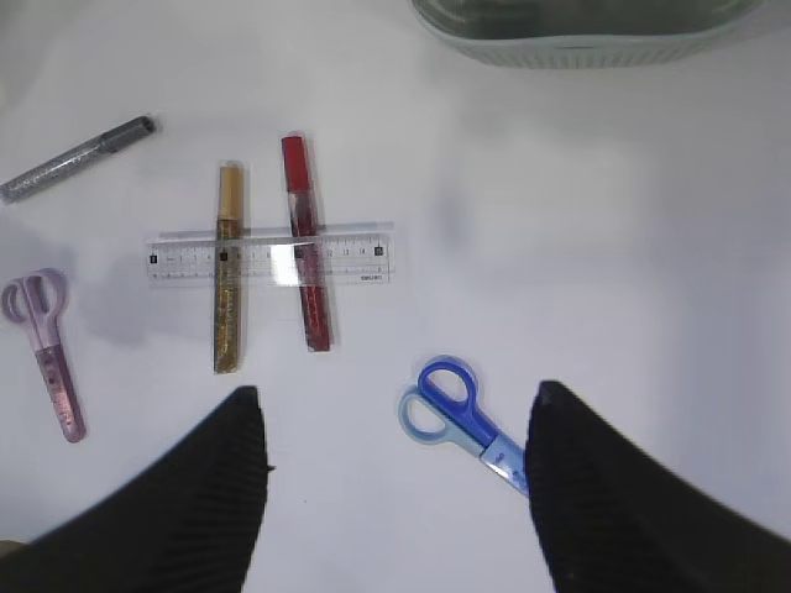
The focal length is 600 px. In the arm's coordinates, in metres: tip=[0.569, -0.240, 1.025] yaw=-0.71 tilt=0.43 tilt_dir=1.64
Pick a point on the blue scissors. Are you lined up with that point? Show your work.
Blue scissors: pixel (467, 429)
Where the gripper would land: (509, 267)
Gap right in the image ≈ -0.020 m
Gap up in the image ≈ -0.092 m
Image right, in the arm's axes = (cos(yaw), sin(yaw)) = (cos(-0.71), sin(-0.71)) = (0.758, -0.652)
Image up, in the arm's axes = (-sin(yaw), cos(yaw)) = (0.652, 0.758)
Move = gap right · image right + gap up · image up = -0.020 · (0.758, -0.652) + (-0.092) · (0.652, 0.758) = (-0.075, -0.057) m
Target = tip + move = (0.569, -0.240) + (-0.075, -0.057) = (0.494, -0.297) m
Length of the move = √((-0.075)² + (-0.057)²) = 0.094 m
Lined up (within 0.02 m)? 0.094 ≥ 0.02, so no
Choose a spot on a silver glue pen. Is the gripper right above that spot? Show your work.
Silver glue pen: pixel (114, 141)
Where the gripper would land: (509, 267)
Gap right in the image ≈ -0.255 m
Gap up in the image ≈ 0.075 m
Image right, in the arm's axes = (cos(yaw), sin(yaw)) = (cos(-0.71), sin(-0.71)) = (0.758, -0.652)
Image up, in the arm's axes = (-sin(yaw), cos(yaw)) = (0.652, 0.758)
Move = gap right · image right + gap up · image up = -0.255 · (0.758, -0.652) + 0.075 · (0.652, 0.758) = (-0.144, 0.223) m
Target = tip + move = (0.569, -0.240) + (-0.144, 0.223) = (0.425, -0.017) m
Length of the move = √((-0.144)² + 0.223²) = 0.265 m
Lined up (within 0.02 m)? 0.265 ≥ 0.02, so no
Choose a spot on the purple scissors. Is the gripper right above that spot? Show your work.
Purple scissors: pixel (26, 305)
Where the gripper would land: (509, 267)
Gap right in the image ≈ -0.336 m
Gap up in the image ≈ -0.037 m
Image right, in the arm's axes = (cos(yaw), sin(yaw)) = (cos(-0.71), sin(-0.71)) = (0.758, -0.652)
Image up, in the arm's axes = (-sin(yaw), cos(yaw)) = (0.652, 0.758)
Move = gap right · image right + gap up · image up = -0.336 · (0.758, -0.652) + (-0.037) · (0.652, 0.758) = (-0.279, 0.191) m
Target = tip + move = (0.569, -0.240) + (-0.279, 0.191) = (0.290, -0.049) m
Length of the move = √((-0.279)² + 0.191²) = 0.338 m
Lined up (within 0.02 m)? 0.338 ≥ 0.02, so no
